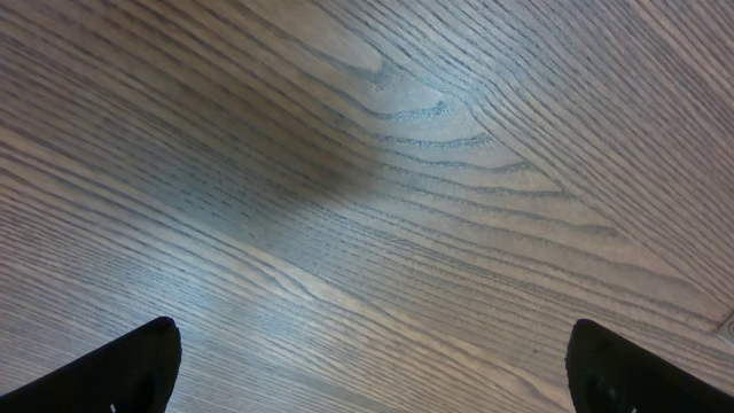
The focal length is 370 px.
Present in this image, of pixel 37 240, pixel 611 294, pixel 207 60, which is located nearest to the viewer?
pixel 207 60

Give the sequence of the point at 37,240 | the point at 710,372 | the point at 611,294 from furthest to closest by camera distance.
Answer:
the point at 710,372
the point at 611,294
the point at 37,240

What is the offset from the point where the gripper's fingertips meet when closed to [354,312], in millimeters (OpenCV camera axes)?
(-8, 33, 143)

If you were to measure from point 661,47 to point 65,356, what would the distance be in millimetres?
385

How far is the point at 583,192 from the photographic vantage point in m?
0.23

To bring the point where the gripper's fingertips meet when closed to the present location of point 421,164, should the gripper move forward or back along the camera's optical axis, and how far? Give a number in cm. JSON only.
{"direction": "forward", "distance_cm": 11.2}

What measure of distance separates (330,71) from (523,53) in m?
0.10

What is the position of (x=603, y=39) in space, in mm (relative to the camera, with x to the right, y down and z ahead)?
(124, -89, 194)

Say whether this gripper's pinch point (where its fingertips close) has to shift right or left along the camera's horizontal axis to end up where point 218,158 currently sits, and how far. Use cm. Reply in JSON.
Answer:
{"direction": "left", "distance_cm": 7.6}

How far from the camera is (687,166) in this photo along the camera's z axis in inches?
9.08

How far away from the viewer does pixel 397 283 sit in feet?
0.77

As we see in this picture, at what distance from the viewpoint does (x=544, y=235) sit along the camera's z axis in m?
0.24

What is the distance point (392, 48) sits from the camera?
183 mm

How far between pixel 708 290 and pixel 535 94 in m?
0.22

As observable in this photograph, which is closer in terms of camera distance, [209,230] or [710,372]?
[209,230]

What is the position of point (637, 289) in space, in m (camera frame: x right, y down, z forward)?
(0.192, 0.059, 0.264)

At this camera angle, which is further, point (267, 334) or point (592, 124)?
point (267, 334)

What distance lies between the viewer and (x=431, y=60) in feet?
0.61

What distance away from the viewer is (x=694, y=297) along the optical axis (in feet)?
0.90

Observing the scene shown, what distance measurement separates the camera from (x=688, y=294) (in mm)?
272

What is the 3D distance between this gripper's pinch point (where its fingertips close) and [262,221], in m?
0.13

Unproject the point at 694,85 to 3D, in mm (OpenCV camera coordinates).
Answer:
(186, -70, 211)

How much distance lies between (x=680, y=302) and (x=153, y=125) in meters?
0.37

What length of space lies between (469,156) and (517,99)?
39 mm

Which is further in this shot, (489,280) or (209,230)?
(489,280)

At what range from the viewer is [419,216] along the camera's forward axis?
21.9 centimetres

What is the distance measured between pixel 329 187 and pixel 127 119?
0.10 meters
